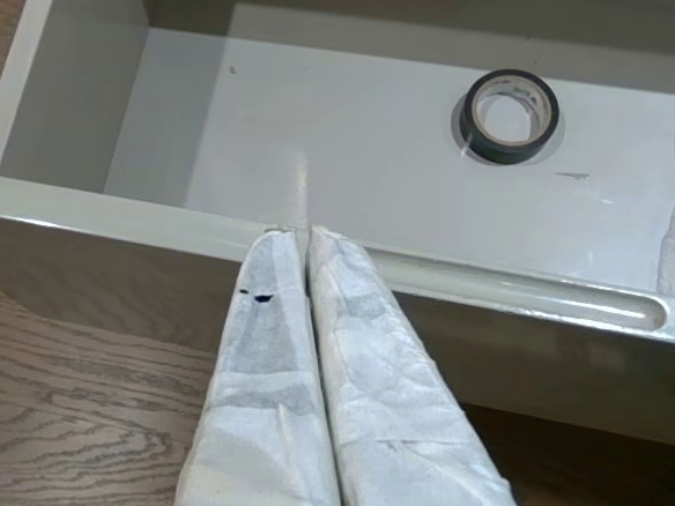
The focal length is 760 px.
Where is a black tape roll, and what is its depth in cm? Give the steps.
Location: (518, 84)
Edge pixels: (472, 151), (543, 81)
Size in pixels = sqrt((543 - 472)^2 + (151 - 81)^2) = 100 px
True size: about 7.0 cm
Depth = focal length * true size / size in pixels = 760 * 7.0 / 100 = 53.2 cm
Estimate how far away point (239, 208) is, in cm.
53.1
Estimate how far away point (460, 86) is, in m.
0.54
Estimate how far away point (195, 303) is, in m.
0.39
